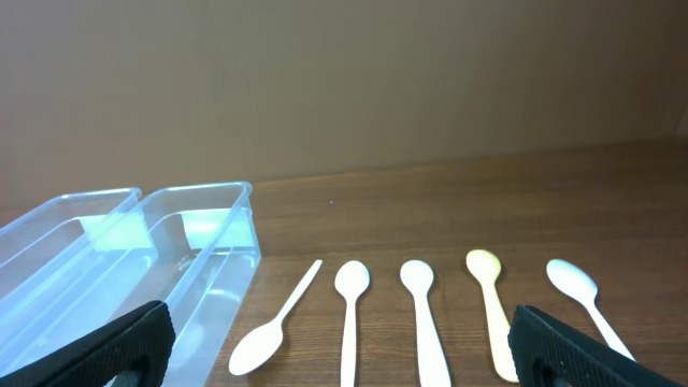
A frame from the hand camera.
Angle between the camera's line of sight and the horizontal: 28 deg
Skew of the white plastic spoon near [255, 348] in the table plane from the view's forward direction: 45 deg
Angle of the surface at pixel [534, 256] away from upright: 90 deg
